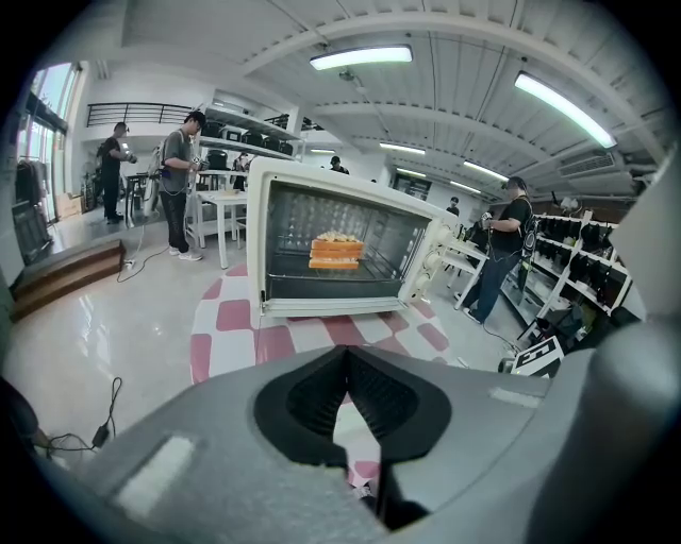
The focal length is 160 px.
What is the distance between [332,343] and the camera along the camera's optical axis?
0.275m

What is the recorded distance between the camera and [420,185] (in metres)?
4.529

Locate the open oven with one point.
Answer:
(341,249)

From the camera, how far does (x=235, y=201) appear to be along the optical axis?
1.308 m

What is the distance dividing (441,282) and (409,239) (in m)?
2.628

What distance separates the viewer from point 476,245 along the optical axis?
183.1cm

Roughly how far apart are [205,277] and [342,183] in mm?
1717

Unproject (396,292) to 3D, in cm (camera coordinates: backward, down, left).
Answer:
(-39.7, 6.9, -14.0)

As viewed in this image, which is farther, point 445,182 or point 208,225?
point 445,182

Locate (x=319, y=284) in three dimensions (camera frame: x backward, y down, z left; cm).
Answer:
(-31.1, 3.6, 4.3)

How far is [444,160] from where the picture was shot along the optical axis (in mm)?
3547

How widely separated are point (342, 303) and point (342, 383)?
0.824 feet

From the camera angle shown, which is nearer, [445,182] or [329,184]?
[329,184]

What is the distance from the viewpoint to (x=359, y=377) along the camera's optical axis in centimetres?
8.5

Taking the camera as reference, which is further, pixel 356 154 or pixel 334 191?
pixel 356 154

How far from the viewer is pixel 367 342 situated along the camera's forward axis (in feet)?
0.966

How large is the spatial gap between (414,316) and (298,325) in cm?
29.9

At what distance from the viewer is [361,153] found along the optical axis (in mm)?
4398
